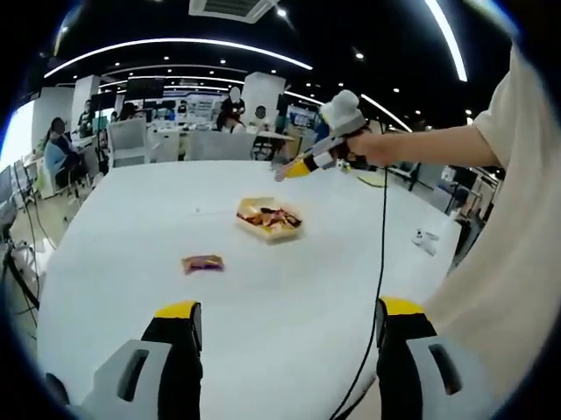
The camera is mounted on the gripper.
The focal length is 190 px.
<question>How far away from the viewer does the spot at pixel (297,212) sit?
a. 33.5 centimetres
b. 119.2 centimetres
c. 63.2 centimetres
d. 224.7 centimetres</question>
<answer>c.</answer>
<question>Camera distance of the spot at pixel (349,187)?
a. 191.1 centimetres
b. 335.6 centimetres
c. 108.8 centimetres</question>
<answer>c.</answer>
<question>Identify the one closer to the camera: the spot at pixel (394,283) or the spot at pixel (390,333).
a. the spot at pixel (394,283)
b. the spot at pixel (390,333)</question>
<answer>b.</answer>
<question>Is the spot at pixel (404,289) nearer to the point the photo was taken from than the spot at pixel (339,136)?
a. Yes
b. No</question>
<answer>b.</answer>
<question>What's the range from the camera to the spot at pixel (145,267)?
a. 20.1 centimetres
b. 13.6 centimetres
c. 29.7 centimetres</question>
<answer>c.</answer>
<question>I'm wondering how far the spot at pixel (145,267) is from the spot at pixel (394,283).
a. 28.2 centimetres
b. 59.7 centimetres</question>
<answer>b.</answer>
